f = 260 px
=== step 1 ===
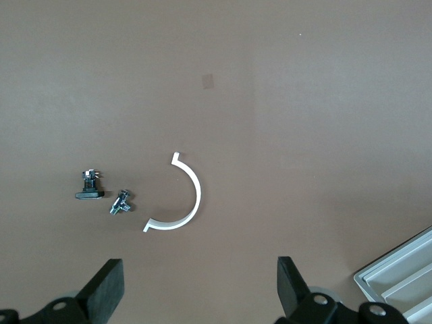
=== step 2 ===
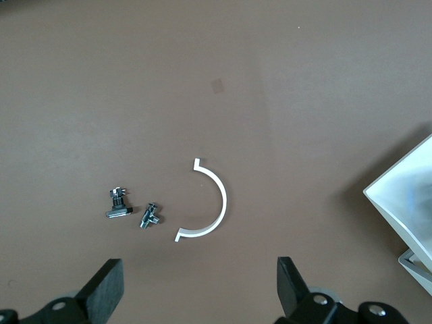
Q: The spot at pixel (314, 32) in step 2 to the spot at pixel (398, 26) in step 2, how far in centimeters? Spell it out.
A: Eighteen centimetres.
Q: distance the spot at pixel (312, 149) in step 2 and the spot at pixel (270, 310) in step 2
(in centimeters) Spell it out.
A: Thirty-nine centimetres.
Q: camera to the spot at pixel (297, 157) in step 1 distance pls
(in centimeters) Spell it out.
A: Fifty-eight centimetres.
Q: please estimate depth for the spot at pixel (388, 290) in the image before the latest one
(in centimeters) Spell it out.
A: Fifty-three centimetres.
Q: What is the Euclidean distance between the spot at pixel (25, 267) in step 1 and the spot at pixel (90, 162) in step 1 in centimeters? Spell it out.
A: Thirty-one centimetres.
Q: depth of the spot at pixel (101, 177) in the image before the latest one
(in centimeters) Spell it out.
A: Fifty-nine centimetres.
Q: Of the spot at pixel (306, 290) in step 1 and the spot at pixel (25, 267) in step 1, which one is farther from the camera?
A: The spot at pixel (25, 267) in step 1.
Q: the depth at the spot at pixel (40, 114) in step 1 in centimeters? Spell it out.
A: Fifty-seven centimetres.
